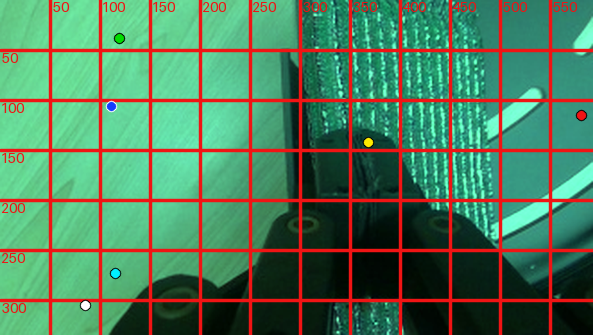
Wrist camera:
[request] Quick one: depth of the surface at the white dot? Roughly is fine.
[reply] ~8 in
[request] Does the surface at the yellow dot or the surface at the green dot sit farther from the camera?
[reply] the surface at the green dot
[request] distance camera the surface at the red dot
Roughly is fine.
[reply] ~6 in
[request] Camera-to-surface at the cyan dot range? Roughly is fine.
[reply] ~8 in
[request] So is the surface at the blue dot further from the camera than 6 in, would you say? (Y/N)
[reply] Y
